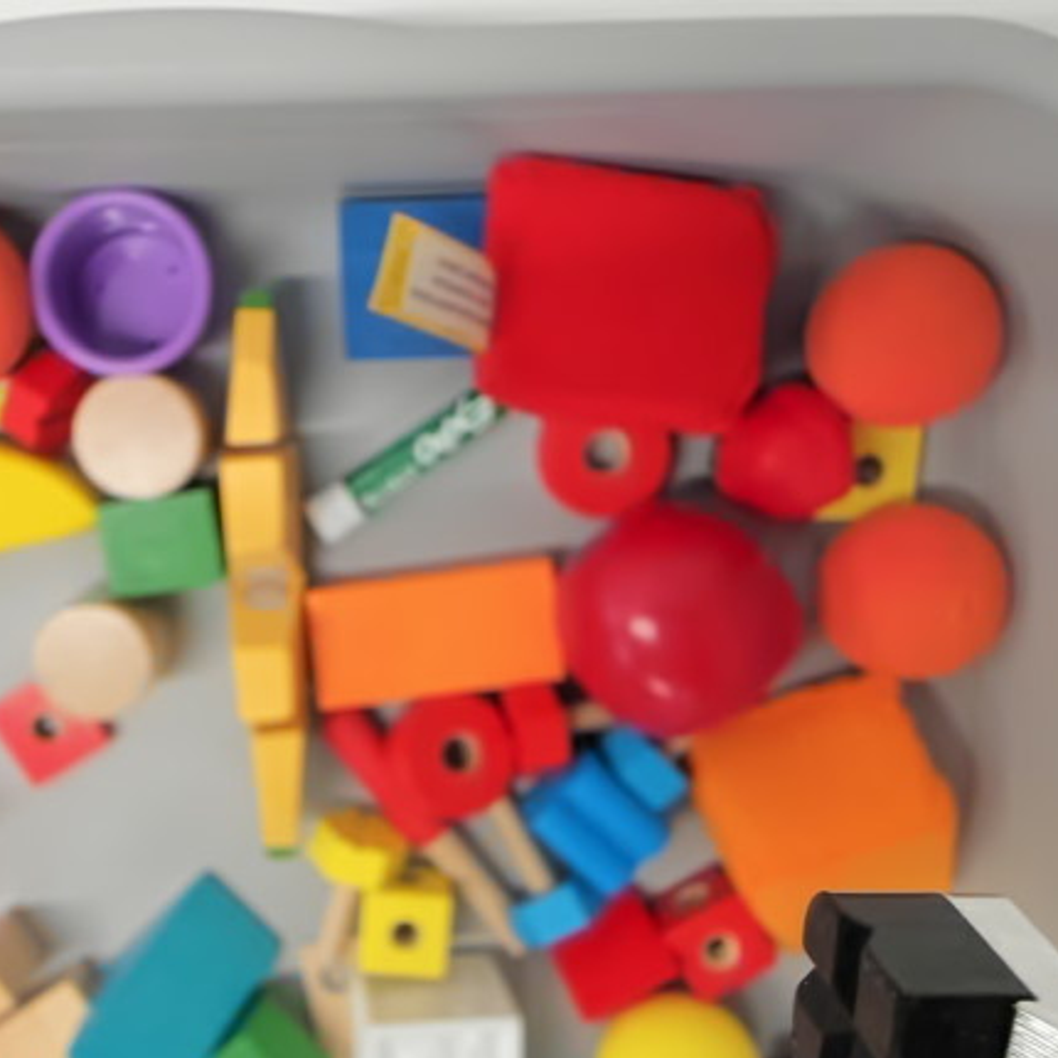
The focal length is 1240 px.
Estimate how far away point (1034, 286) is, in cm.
40.1
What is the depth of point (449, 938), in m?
0.491
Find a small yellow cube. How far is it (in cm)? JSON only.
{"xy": [407, 928], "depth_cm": 47.4}
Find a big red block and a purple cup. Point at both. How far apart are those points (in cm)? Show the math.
Big red block: pixel (628, 284), depth ~ 39.0 cm
Purple cup: pixel (124, 279), depth ~ 43.9 cm
Difference in the image plane ~ 16.8 cm
Depth difference = 43.9 - 39.0 = 4.9 cm
Distance = sqrt(difference in the image plane**2 + depth difference**2) = sqrt(16.8**2 + 4.9**2) = 17.5 cm
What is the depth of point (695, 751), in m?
0.457
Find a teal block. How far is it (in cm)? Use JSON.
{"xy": [173, 992], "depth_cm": 46.4}
